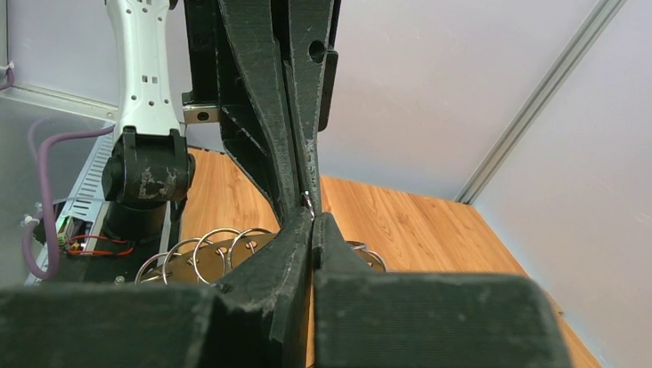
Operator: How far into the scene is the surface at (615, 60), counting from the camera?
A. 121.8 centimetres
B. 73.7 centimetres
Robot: B
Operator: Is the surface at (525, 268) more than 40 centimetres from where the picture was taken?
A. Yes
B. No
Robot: A
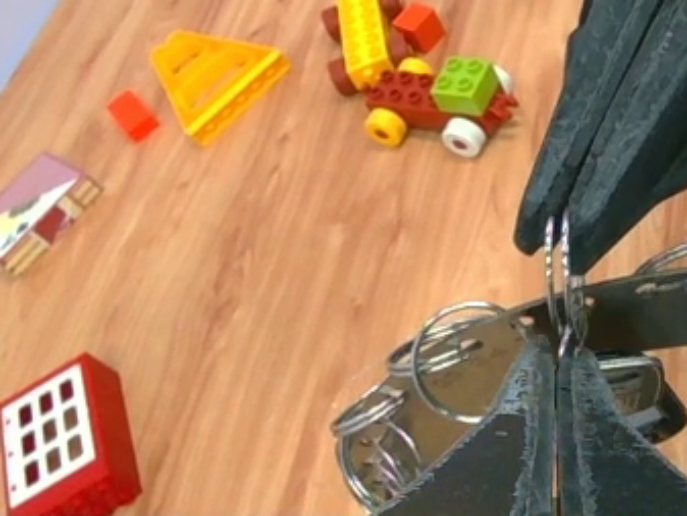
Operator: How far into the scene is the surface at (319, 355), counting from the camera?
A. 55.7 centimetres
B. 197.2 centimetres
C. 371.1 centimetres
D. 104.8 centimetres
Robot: A
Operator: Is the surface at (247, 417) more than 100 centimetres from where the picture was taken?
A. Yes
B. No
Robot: B
